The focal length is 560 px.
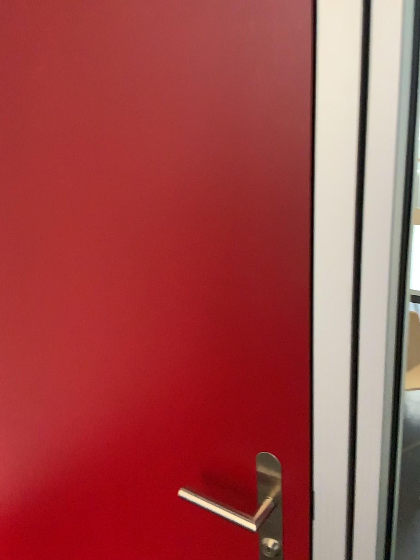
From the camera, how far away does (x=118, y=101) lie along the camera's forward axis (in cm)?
76

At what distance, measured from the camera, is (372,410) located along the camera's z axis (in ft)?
2.22

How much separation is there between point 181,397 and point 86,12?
568 millimetres

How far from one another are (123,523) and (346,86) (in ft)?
2.81

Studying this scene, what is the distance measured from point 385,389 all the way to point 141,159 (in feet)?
1.43

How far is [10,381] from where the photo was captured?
1128 millimetres

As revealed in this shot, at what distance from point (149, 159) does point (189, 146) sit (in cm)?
7

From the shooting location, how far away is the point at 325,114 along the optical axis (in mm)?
597

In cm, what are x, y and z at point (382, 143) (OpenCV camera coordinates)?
(19, -15, 59)

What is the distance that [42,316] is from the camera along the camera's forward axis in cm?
101

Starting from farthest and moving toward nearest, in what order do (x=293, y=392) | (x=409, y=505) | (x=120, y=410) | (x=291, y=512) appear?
(x=409, y=505), (x=120, y=410), (x=291, y=512), (x=293, y=392)

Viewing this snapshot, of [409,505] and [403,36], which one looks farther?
[409,505]

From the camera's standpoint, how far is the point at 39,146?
0.88 meters

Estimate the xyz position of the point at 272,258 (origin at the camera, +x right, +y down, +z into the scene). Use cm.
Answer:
(8, -3, 70)

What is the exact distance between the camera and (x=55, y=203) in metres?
0.89

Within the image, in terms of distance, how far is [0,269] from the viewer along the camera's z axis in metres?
1.03

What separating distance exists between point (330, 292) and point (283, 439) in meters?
0.24

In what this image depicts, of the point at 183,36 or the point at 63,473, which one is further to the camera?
the point at 63,473

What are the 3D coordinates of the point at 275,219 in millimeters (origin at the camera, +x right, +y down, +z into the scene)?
(80, -74, 679)

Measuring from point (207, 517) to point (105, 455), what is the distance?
0.74ft

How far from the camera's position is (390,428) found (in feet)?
2.25

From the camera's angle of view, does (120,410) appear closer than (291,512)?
No

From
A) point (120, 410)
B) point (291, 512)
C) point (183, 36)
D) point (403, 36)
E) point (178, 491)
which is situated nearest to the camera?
point (403, 36)
